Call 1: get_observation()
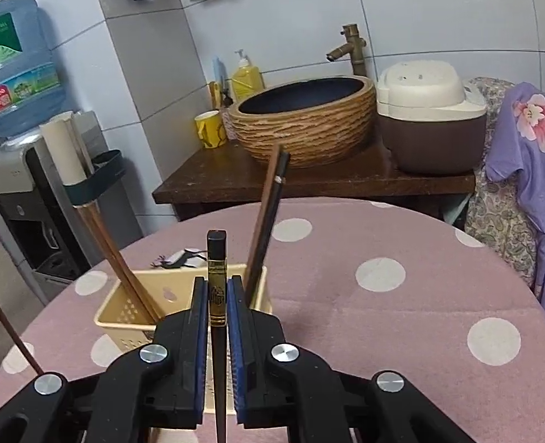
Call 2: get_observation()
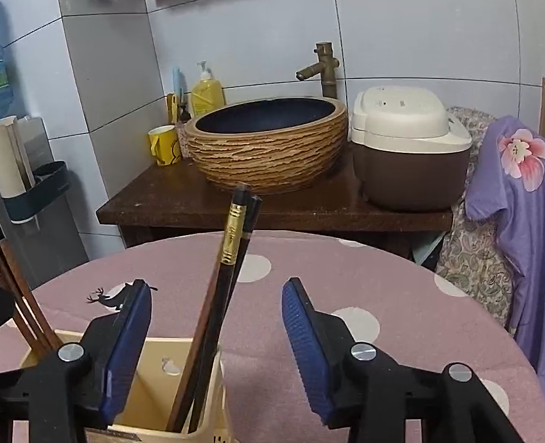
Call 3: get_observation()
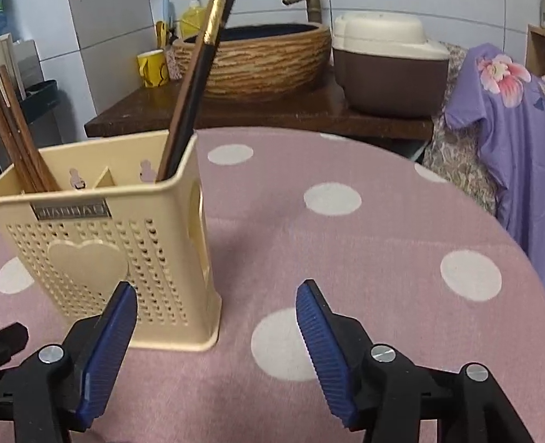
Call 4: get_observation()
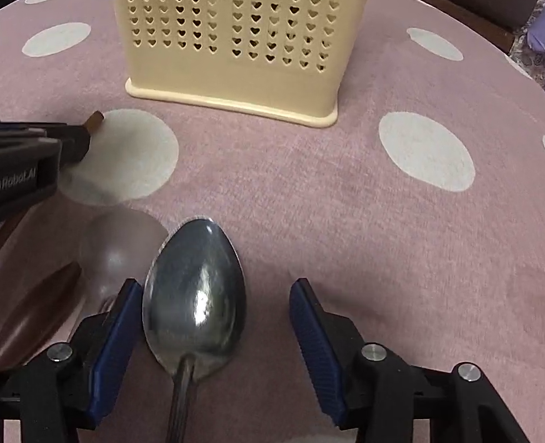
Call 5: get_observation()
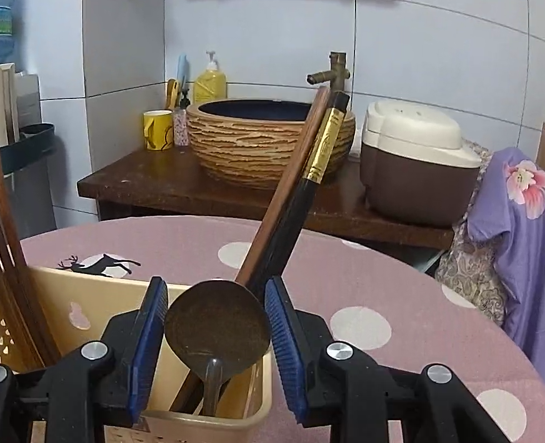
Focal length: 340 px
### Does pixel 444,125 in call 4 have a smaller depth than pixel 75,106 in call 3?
yes

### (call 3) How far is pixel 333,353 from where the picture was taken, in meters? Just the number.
0.085

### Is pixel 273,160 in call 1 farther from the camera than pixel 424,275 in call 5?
no

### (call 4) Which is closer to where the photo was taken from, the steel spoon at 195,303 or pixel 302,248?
steel spoon at 195,303

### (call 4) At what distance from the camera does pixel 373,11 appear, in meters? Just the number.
0.334

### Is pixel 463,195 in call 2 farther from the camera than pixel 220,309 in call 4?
yes

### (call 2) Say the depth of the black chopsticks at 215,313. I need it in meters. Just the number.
0.191

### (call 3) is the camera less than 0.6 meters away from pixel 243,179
yes

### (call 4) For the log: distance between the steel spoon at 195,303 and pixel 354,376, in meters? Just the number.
0.054

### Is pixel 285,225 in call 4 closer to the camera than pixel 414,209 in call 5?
yes

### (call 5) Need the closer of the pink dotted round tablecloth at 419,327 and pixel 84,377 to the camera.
pixel 84,377

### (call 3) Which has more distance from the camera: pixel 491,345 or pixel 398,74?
pixel 398,74

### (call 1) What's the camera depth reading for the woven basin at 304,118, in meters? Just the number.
0.688

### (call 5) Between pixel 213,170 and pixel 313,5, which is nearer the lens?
pixel 213,170

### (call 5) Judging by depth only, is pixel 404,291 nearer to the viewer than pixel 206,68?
yes

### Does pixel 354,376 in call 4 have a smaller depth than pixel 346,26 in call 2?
yes

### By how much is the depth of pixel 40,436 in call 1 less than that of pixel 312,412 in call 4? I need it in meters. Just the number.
0.063

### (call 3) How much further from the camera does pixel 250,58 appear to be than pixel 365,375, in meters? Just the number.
0.537

